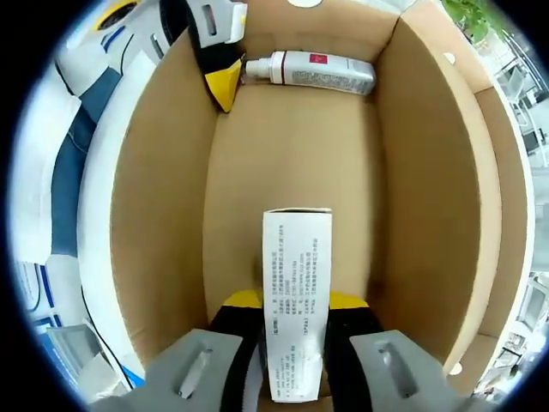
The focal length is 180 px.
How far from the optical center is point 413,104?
79mm

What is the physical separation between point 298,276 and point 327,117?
12.9 centimetres

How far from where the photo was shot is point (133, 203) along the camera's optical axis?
0.202 feet

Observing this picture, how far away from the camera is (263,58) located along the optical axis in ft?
0.391

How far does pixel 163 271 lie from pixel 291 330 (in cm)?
7.8

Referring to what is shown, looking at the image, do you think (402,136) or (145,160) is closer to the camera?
(145,160)

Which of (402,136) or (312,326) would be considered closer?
(312,326)

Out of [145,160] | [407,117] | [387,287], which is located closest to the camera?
[145,160]

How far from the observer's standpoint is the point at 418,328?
0.062 metres

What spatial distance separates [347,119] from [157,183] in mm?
150

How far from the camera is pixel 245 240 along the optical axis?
0.131 m

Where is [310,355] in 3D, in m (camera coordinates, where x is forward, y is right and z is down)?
(0.066, 0.012, 0.070)

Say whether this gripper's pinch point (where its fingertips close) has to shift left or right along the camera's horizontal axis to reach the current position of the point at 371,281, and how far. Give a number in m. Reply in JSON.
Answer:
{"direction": "right", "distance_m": 0.057}

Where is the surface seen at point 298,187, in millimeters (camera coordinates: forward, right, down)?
(133, 9, -17)

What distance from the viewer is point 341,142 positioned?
0.441ft

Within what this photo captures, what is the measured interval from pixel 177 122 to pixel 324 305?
0.417 ft

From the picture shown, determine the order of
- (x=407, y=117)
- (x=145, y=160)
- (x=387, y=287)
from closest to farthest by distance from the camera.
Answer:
1. (x=145, y=160)
2. (x=407, y=117)
3. (x=387, y=287)

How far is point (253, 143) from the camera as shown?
0.448ft

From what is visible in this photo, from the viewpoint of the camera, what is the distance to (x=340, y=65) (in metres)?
0.111

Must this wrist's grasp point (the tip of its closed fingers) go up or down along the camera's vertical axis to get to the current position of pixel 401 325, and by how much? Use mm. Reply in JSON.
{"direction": "down", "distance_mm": 18}

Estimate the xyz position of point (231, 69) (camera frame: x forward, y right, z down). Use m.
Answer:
(0.096, -0.039, -0.100)

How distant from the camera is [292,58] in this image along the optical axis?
0.373 feet

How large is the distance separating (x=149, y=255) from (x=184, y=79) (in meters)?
0.108

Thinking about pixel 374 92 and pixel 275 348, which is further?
pixel 374 92

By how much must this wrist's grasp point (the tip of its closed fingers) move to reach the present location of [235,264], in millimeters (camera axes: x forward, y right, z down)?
(2, -49, -14)

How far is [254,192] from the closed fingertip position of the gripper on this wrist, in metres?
0.077
